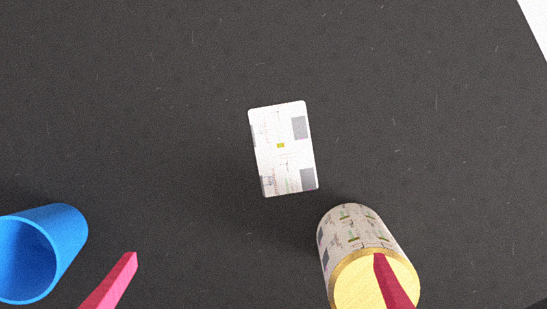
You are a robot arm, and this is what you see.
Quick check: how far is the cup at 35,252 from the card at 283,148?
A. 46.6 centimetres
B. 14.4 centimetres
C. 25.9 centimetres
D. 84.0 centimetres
C. 25.9 centimetres
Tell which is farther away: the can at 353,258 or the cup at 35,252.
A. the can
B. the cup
B. the cup
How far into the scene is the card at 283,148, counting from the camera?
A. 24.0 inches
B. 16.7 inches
B. 16.7 inches
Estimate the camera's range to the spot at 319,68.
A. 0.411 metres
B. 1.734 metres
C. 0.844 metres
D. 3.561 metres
A. 0.411 metres
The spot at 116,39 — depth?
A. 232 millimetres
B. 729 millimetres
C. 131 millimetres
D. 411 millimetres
D. 411 millimetres
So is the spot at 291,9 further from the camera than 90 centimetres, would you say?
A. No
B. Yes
A. No
